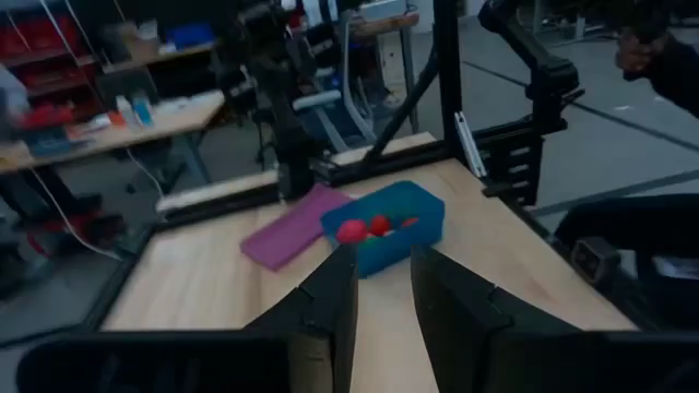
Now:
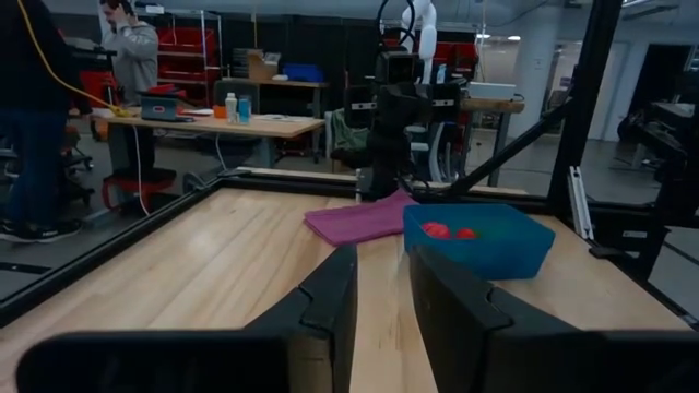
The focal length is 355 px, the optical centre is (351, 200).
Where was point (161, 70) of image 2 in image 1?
[28, 83]
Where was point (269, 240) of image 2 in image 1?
[216, 284]
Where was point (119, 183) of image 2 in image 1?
[44, 228]
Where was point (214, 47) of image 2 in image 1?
[76, 36]
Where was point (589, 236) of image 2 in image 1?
[482, 173]
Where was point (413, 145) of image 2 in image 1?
[324, 98]
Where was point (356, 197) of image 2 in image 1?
[281, 202]
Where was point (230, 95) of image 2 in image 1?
[121, 100]
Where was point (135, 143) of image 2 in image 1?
[42, 185]
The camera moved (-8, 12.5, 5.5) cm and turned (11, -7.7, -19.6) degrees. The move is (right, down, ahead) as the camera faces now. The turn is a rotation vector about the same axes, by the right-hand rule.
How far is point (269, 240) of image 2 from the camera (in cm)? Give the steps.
Same point in image 1: (216, 284)
Lens distortion: small
Without the rotation = (216, 284) rotated by (-11, 7.7, 19.6) degrees = (230, 309)
Parallax in y = 309 - 240 = 69 px
Pixels from centre = 309 - 200 = 109 px
Depth = (focal length * move down - pixels from centre * move ahead) / parallax = (355 * 12.5 - 109 * 5.5) / 69 = (4437.5 - 599.5) / 69 = 3838 / 69 = 55.6 cm
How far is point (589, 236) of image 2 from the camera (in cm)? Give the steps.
Same point in image 1: (482, 173)
Lens distortion: small
Without the rotation = (482, 173) rotated by (-11, 7.7, 19.6) degrees = (531, 299)
Parallax in y = 299 - 236 = 63 px
Pixels from centre = 299 - 200 = 99 px
Depth = (focal length * move down - pixels from centre * move ahead) / parallax = (355 * 12.5 - 99 * 5.5) / 63 = (4437.5 - 544.5) / 63 = 3893 / 63 = 61.8 cm
